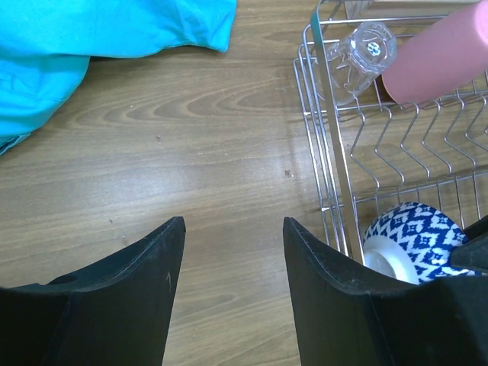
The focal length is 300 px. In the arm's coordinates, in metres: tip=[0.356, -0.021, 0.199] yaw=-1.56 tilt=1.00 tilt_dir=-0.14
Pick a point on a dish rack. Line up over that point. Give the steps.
Dish rack: at (382, 154)
Spot straight below the gripper: (200, 221)
Gap right in the image ≈ 0.231 m
Gap up in the image ≈ 0.086 m
Image right, in the arm's axes = (cos(yaw), sin(yaw)) = (cos(-1.56), sin(-1.56)) = (0.011, -1.000)
Image up, in the arm's axes = (-sin(yaw), cos(yaw)) = (1.000, 0.011)
Move = gap right · image right + gap up · image up = 0.231 · (0.011, -1.000) + 0.086 · (1.000, 0.011) = (0.089, -0.230) m
Target = tip + move = (0.356, -0.021) + (0.089, -0.230) = (0.445, -0.251) m
Length of the move = √(0.089² + (-0.230)²) = 0.247 m
Already lined up (within 0.02 m)? 0.247 ≥ 0.02, so no
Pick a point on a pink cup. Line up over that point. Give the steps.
Pink cup: at (446, 55)
Spot straight below the gripper: (200, 221)
Gap right in the image ≈ 0.221 m
Gap up in the image ≈ 0.158 m
Image right, in the arm's axes = (cos(yaw), sin(yaw)) = (cos(-1.56), sin(-1.56)) = (0.011, -1.000)
Image up, in the arm's axes = (-sin(yaw), cos(yaw)) = (1.000, 0.011)
Move = gap right · image right + gap up · image up = 0.221 · (0.011, -1.000) + 0.158 · (1.000, 0.011) = (0.160, -0.219) m
Target = tip + move = (0.356, -0.021) + (0.160, -0.219) = (0.516, -0.240) m
Length of the move = √(0.160² + (-0.219)²) = 0.271 m
Already lined up (within 0.02 m)? 0.271 ≥ 0.02, so no
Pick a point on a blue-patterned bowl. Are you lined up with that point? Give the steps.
Blue-patterned bowl: at (414, 226)
Spot straight below the gripper: (200, 221)
Gap right in the image ≈ 0.185 m
Gap up in the image ≈ -0.005 m
Image right, in the arm's axes = (cos(yaw), sin(yaw)) = (cos(-1.56), sin(-1.56)) = (0.011, -1.000)
Image up, in the arm's axes = (-sin(yaw), cos(yaw)) = (1.000, 0.011)
Move = gap right · image right + gap up · image up = 0.185 · (0.011, -1.000) + (-0.005) · (1.000, 0.011) = (-0.003, -0.185) m
Target = tip + move = (0.356, -0.021) + (-0.003, -0.185) = (0.353, -0.206) m
Length of the move = √((-0.003)² + (-0.185)²) = 0.185 m
Lined up (within 0.02 m)? 0.185 ≥ 0.02, so no
